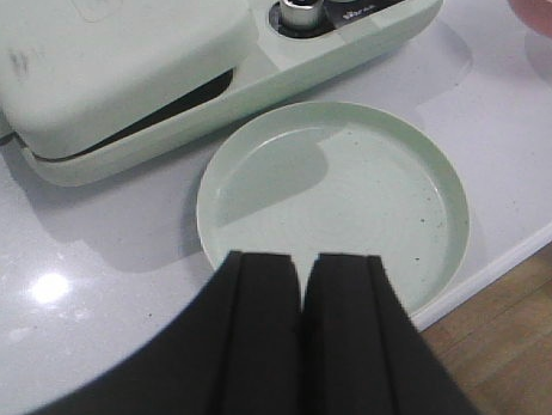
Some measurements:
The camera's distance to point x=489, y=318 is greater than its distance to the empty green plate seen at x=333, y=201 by 31.1 inches.
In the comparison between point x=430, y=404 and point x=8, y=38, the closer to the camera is point x=430, y=404.
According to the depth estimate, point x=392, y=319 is 3.7 inches from the camera.
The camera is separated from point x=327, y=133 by 17.7 inches.
